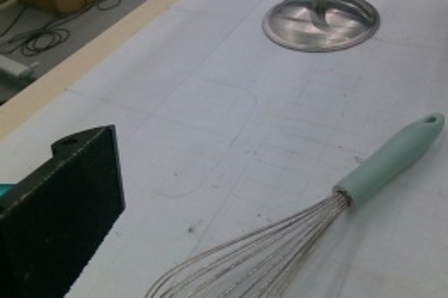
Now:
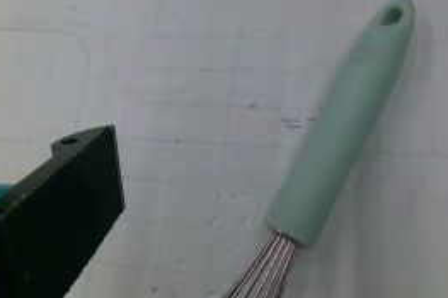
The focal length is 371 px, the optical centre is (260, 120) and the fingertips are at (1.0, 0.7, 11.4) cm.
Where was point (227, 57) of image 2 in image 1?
[332, 122]
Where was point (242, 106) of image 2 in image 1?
[334, 146]
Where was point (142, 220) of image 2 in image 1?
[261, 182]
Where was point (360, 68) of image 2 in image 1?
[405, 135]
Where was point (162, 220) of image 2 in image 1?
[273, 185]
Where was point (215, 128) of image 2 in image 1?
[315, 152]
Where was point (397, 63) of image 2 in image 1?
[427, 140]
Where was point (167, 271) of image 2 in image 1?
[269, 209]
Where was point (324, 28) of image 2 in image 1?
[391, 121]
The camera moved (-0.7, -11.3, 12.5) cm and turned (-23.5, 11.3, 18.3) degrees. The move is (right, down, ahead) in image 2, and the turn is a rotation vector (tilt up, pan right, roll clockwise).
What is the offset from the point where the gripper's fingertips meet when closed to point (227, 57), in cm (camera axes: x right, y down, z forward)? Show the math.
Same point in image 1: (332, 122)
Lens distortion: small
With the camera's turn undone = (332, 122) rotated by (23.5, -11.3, -18.3) degrees = (232, -49)
Shift in y = -49 − 57 = -106 px
Pixels from centre = -49 − 120 = -169 px
Depth = (focal length × move down − pixels from centre × move ahead) / shift = (371 × (-11.3) − (-169) × 12.5) / (-106) = (-4192.3 − (-2112.5)) / (-106) = -2079.8 / (-106) = 19.6 cm
Right of the camera = (x − centre x) × depth / focal length = (227 − 260) × 19.6 / 371 = -1.7 cm
Down from the camera = (y − centre y) × depth / focal length = (57 − 120) × 19.6 / 371 = -3.3 cm
Offset = (right, down, depth) − fingertips = (-1.7, -3.3, 19.6) − (1.0, 0.7, 11.4) = (-2.7, -4.0, 8.2) cm
Would closing now pinch that exact spot? no
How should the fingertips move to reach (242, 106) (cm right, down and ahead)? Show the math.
Same point in image 1: (334, 146)
Lens distortion: small
With the camera's turn undone = (334, 146) rotated by (23.5, -11.3, -18.3) degrees = (242, -23)
Shift in y = -23 − 106 = -129 px
Pixels from centre = -23 − 120 = -143 px
Depth = (focal length × move down − pixels from centre × move ahead) / shift = (371 × (-11.3) − (-143) × 12.5) / (-129) = (-4192.3 − (-1787.5)) / (-129) = -2404.8 / (-129) = 18.6 cm
Right of the camera = (x − centre x) × depth / focal length = (242 − 260) × 18.6 / 371 = -0.9 cm
Down from the camera = (y − centre y) × depth / focal length = (106 − 120) × 18.6 / 371 = -0.7 cm
Offset = (right, down, depth) − fingertips = (-0.9, -0.7, 18.6) − (1.0, 0.7, 11.4) = (-1.9, -1.4, 7.2) cm
Would closing now pinch that exact spot? no
